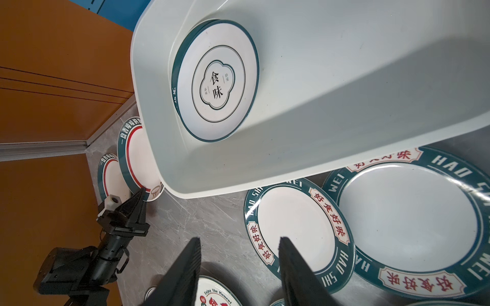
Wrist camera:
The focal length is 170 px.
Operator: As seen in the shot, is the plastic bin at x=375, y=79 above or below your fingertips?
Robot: Above
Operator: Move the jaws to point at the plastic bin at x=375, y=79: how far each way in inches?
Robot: Right by 7.0 inches, then up by 2.4 inches
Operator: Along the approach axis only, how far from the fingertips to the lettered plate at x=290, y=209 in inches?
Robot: Approximately 5.9 inches
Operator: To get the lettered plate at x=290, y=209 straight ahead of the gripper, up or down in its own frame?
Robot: Down
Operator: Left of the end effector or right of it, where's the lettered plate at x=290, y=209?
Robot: Right
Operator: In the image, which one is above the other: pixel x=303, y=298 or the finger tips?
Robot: The finger tips
